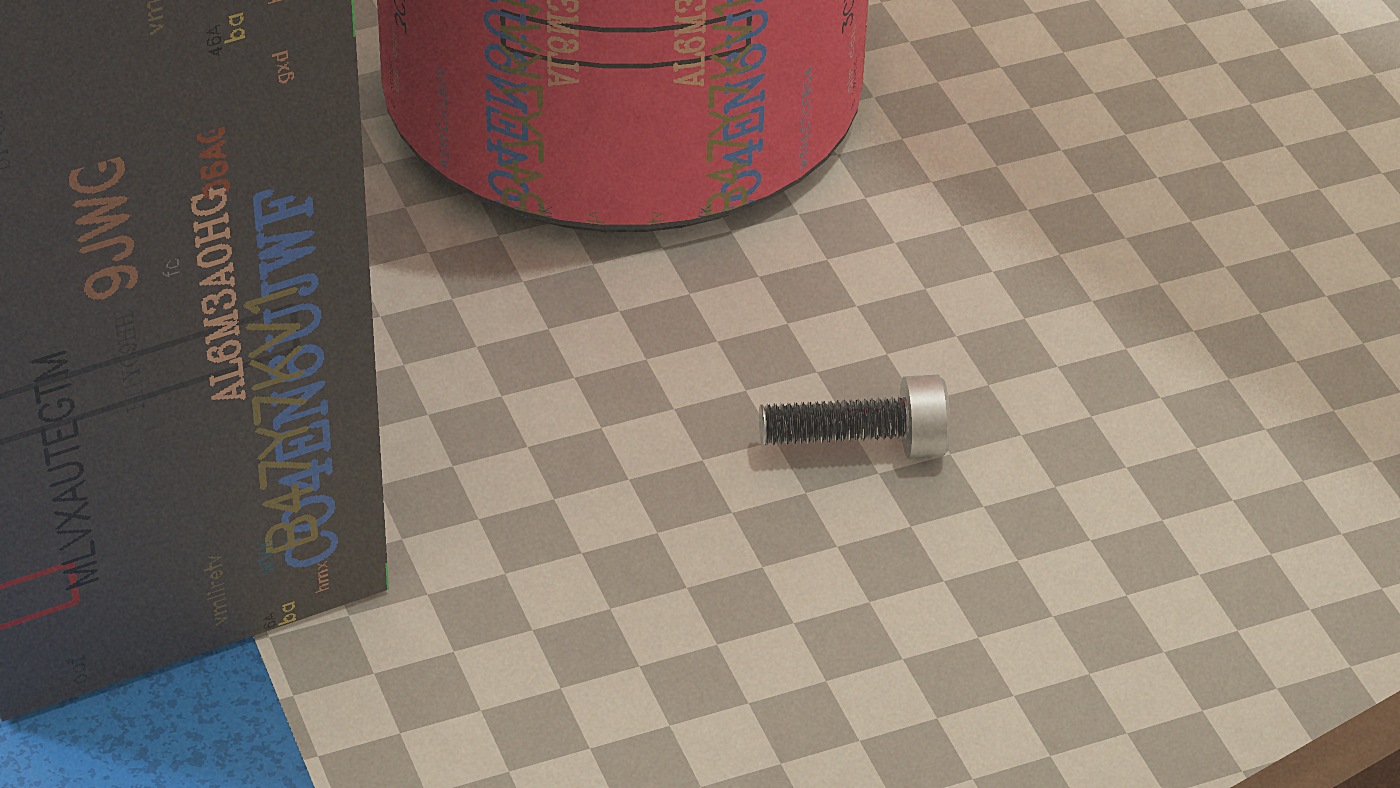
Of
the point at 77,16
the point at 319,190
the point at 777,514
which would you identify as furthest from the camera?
the point at 777,514

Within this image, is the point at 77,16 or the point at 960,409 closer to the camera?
the point at 77,16

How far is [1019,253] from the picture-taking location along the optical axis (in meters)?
0.514

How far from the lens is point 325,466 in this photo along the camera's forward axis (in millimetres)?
440

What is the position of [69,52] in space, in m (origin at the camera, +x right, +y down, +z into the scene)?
(-0.069, -0.037, 0.380)

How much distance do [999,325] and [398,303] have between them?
0.285 feet

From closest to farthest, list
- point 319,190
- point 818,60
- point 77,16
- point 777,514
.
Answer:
point 77,16
point 319,190
point 777,514
point 818,60

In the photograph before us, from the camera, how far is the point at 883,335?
500mm

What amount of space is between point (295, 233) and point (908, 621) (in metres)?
0.102

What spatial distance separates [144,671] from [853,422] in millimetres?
102

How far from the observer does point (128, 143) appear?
0.392m

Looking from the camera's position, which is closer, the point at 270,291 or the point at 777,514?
the point at 270,291

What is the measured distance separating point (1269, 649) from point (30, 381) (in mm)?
165

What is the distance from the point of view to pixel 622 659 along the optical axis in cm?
45.4

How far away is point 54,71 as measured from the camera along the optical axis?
1.249ft

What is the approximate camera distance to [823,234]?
0.516 metres

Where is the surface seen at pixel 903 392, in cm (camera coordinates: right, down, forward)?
(2.8, 0.0, 48.0)

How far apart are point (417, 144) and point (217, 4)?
134 mm

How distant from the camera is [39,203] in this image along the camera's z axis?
391 millimetres

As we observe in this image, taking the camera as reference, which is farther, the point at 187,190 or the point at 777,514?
the point at 777,514

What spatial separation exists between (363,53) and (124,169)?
154 millimetres

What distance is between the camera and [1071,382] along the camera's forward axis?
494mm

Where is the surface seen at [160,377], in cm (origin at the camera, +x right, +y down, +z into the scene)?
(-6.5, -0.2, 41.7)
